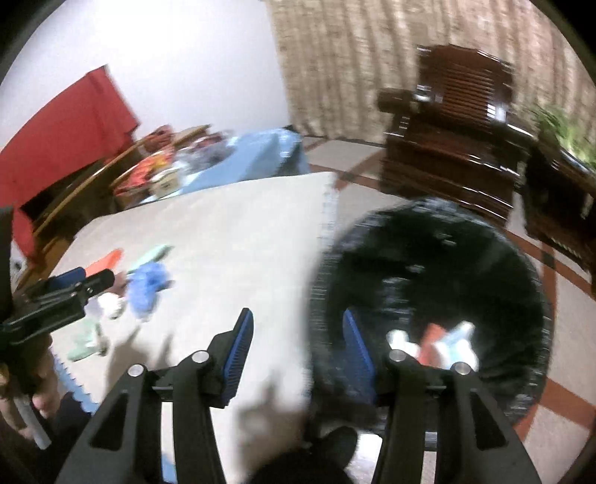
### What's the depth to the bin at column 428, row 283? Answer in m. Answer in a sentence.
The range from the camera to the bin at column 428, row 283 is 0.343 m.

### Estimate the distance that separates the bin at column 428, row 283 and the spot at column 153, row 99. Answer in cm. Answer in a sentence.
The bin at column 428, row 283 and the spot at column 153, row 99 are 212.7 cm apart.

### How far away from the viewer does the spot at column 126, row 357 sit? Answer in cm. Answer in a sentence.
The depth of the spot at column 126, row 357 is 26.6 cm.

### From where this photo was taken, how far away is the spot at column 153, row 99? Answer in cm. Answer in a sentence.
The camera sees the spot at column 153, row 99 at a depth of 126.0 cm.

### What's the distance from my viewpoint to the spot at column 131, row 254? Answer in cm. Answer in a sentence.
From the viewpoint of this photo, the spot at column 131, row 254 is 47.9 cm away.

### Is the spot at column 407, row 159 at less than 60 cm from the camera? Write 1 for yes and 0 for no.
0

